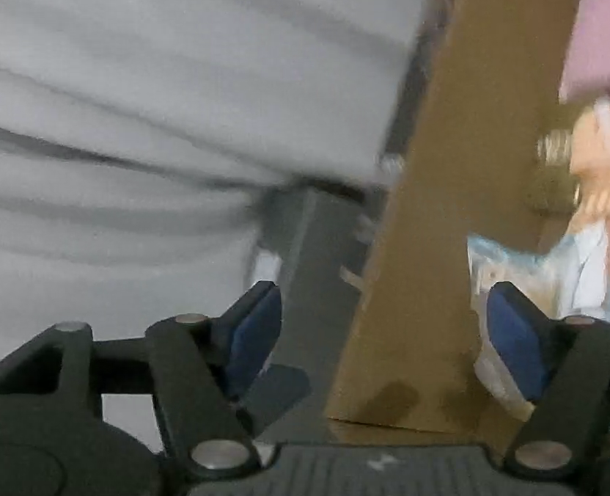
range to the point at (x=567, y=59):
0.311 m
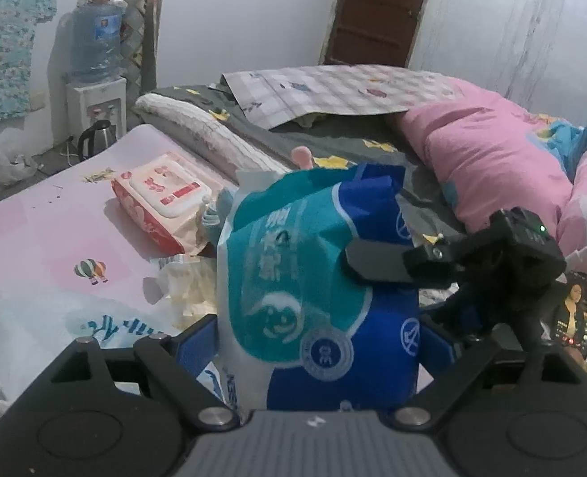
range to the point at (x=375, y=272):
0.124 m
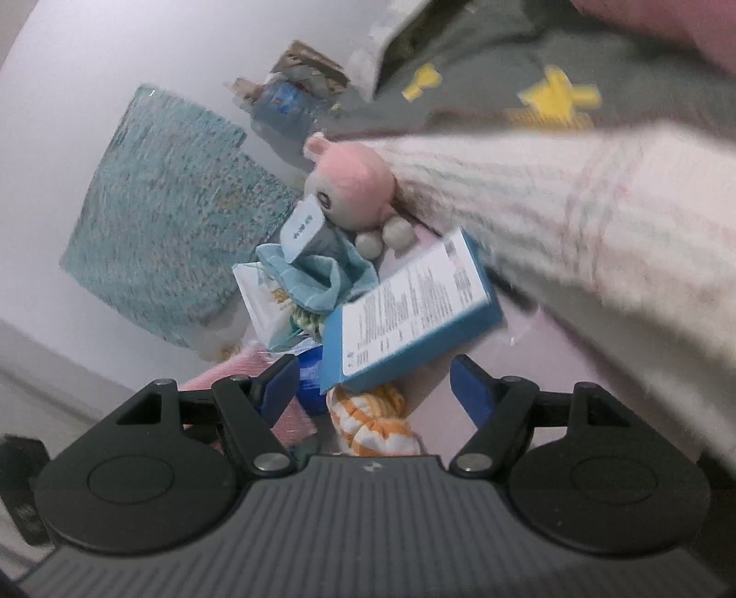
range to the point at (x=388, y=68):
0.435 m
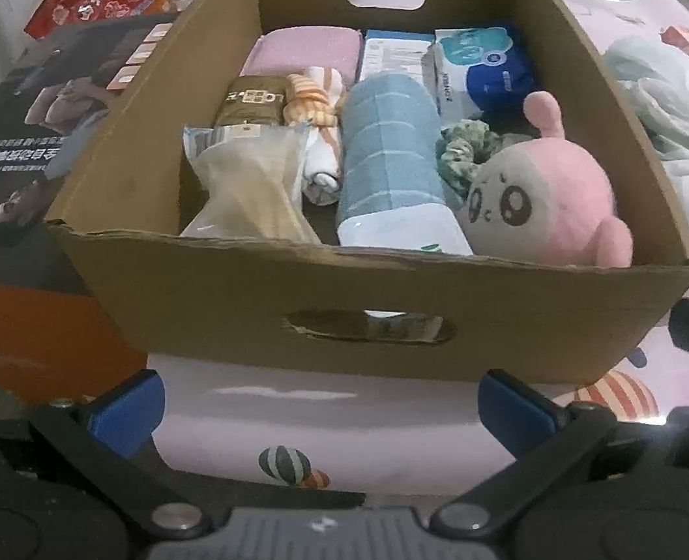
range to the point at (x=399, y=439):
0.244 m
